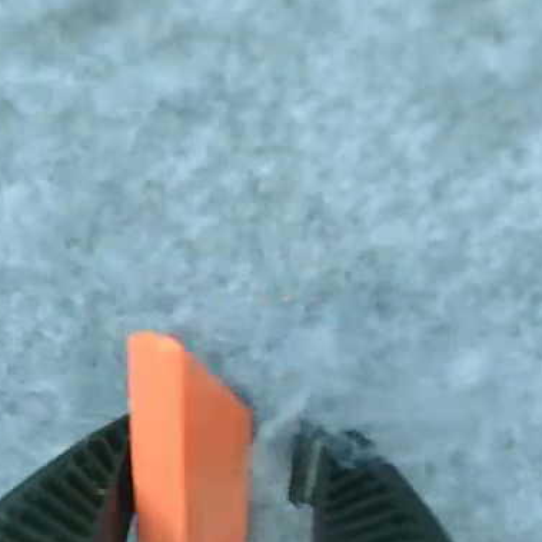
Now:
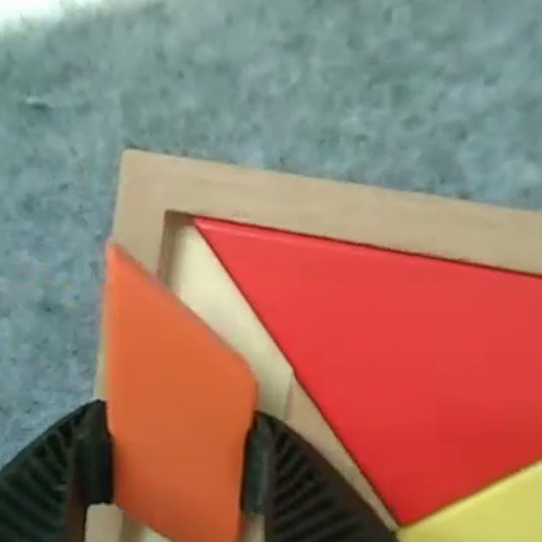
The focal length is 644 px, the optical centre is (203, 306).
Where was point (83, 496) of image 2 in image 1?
on the gripper
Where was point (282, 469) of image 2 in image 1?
on the gripper
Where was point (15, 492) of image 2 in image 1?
on the gripper
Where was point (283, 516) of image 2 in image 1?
on the gripper
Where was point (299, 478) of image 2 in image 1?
on the gripper
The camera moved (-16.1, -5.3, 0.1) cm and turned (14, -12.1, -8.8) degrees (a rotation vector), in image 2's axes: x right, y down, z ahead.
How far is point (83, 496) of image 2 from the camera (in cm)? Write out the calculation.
Same point in image 1: it moves with the camera, so can't triangulate
Depth ≈ 10.8 cm
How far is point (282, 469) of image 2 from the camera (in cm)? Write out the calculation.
Same point in image 1: it moves with the camera, so can't triangulate
Depth ≈ 10.7 cm
